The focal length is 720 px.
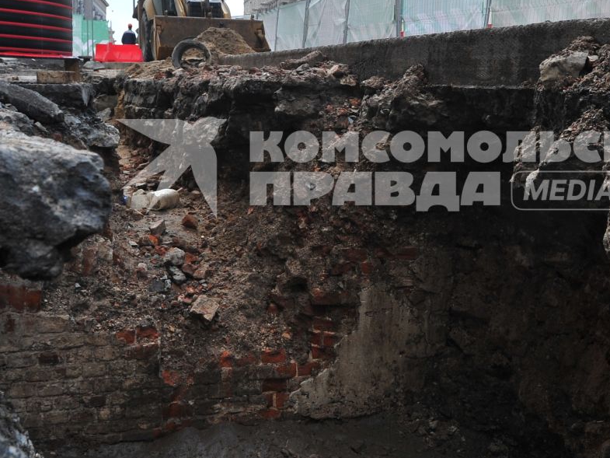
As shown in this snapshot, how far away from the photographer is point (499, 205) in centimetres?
458

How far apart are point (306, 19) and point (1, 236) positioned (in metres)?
12.3

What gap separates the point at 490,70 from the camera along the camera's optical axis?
455cm

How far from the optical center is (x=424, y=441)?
5041mm

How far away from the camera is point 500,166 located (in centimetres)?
438

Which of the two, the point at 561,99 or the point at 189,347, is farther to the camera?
the point at 189,347

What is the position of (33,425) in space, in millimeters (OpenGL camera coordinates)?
(-1698, -1241, -5042)

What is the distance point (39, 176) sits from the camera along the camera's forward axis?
5.85 ft

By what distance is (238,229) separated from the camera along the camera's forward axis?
588 cm

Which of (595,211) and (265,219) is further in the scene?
(265,219)

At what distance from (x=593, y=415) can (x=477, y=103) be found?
1.95 meters

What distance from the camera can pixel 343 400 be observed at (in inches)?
211

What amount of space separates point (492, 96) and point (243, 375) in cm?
262

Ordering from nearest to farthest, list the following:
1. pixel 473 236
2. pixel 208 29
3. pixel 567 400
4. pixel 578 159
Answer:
pixel 578 159 < pixel 567 400 < pixel 473 236 < pixel 208 29

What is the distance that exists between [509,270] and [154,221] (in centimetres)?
287

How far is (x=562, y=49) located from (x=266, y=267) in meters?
2.71

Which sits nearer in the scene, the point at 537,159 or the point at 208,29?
the point at 537,159

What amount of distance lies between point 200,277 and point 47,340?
3.64ft

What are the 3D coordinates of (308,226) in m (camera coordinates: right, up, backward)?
(0.05, 0.03, -5.33)

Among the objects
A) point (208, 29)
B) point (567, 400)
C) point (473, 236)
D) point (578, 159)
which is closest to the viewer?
point (578, 159)

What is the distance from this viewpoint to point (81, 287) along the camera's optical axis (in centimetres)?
510

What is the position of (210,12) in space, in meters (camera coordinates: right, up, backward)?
(-1.82, 4.35, -14.44)

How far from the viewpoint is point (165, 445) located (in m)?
5.15
